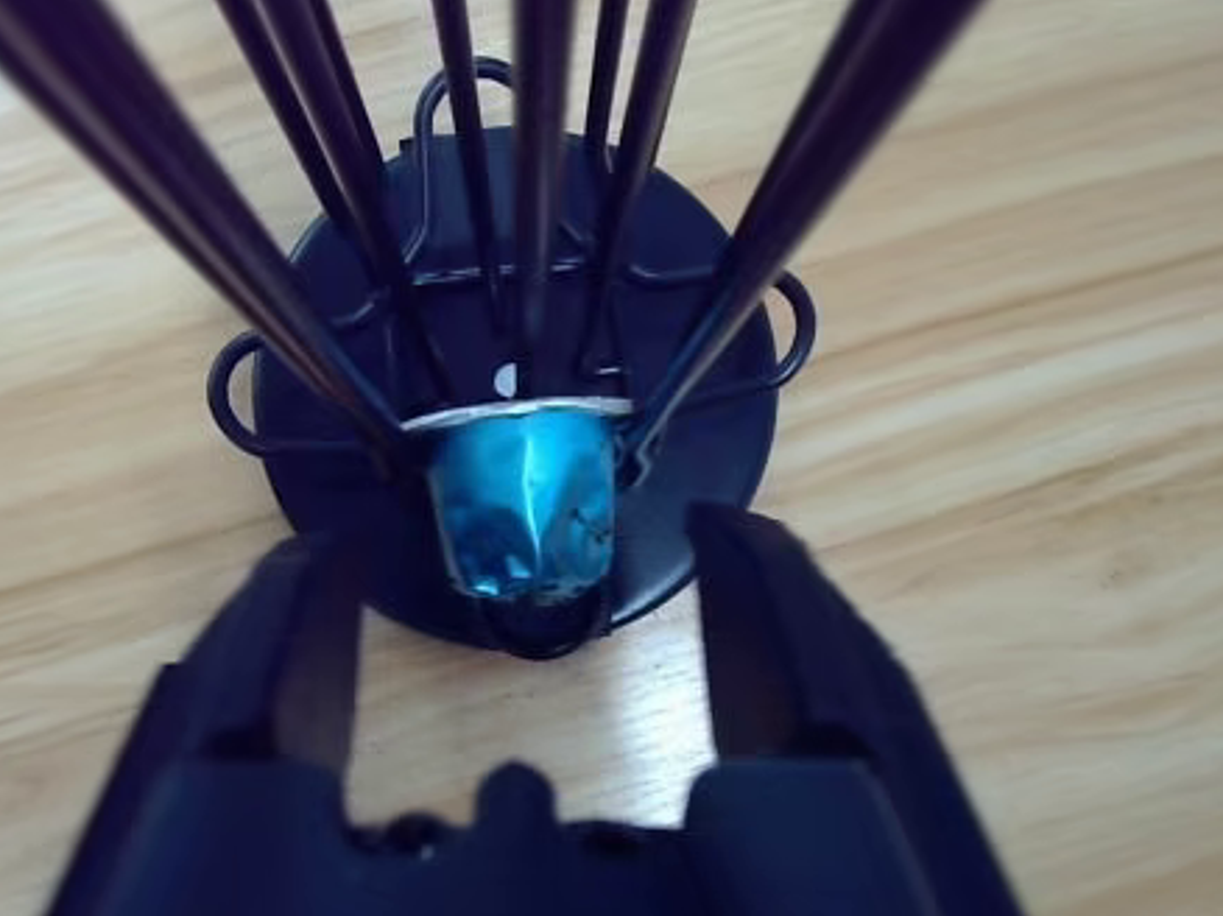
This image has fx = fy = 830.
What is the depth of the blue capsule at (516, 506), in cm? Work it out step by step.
Real size ≈ 3.3 cm
Edges: (516, 403), (516, 601)
Size in the image = 601 - 403 = 198 px
Depth = focal length · real size / size in the image = 830 · 3.3 / 198 = 13.8 cm
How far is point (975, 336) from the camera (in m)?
0.18
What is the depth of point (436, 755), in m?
0.18
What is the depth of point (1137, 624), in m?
0.18
